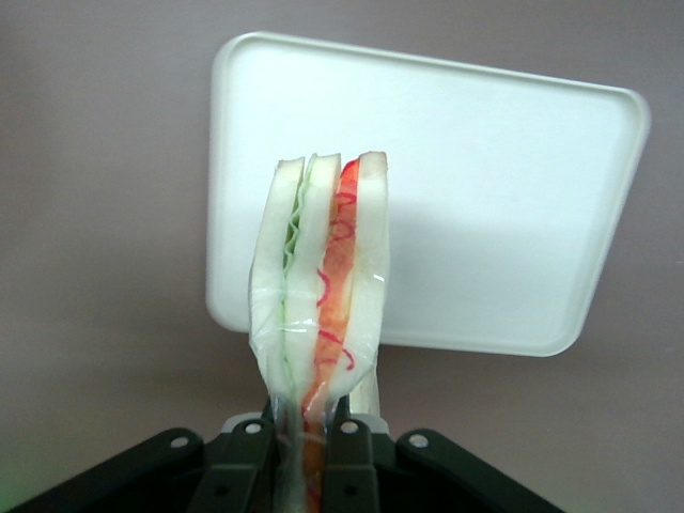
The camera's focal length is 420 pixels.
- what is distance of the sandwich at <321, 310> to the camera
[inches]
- Maybe 5.5 in.
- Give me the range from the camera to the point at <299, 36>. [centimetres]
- I'd say 34.1 cm.
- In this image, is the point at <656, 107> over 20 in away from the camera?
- No.
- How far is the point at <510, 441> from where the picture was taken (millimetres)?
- I'd estimate 477 mm.
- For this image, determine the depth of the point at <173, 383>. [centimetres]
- Looks like 43.5 cm.
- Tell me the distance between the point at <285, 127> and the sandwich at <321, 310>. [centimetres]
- Straight line: 26.2 cm.
